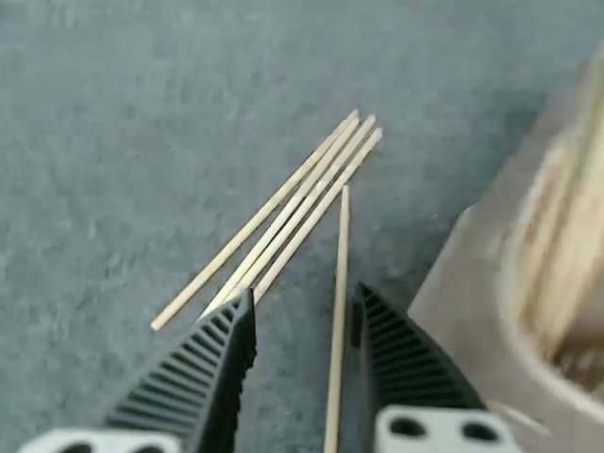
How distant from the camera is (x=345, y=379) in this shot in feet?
0.71

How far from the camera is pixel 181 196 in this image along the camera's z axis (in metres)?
0.26

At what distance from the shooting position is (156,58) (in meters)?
0.32

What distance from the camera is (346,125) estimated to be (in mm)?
272

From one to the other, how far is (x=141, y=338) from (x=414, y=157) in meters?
0.18

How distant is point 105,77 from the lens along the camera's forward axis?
31.9 centimetres

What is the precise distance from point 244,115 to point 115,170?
91 millimetres

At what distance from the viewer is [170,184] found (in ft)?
0.87

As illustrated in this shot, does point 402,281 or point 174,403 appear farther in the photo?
point 402,281

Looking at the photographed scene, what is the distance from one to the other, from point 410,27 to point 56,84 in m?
0.26

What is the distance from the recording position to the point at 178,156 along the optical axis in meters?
0.27

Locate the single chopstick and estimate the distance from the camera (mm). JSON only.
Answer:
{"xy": [339, 314], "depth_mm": 227}

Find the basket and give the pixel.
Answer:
[473, 303]

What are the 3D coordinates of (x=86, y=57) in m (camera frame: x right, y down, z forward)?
(-0.168, -0.132, 0.335)

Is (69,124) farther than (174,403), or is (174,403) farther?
(69,124)

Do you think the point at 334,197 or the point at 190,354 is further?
the point at 334,197

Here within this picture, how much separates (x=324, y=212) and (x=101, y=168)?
15.1 centimetres

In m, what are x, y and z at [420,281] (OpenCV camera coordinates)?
(0.061, 0.029, 0.228)

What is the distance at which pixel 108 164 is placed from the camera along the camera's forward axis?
0.28 metres
